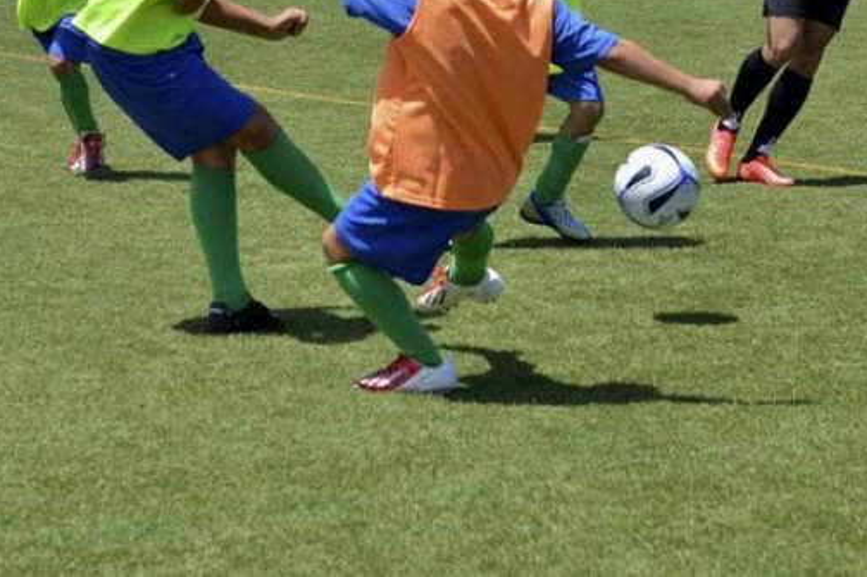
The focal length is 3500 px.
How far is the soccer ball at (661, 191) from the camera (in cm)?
1185.6
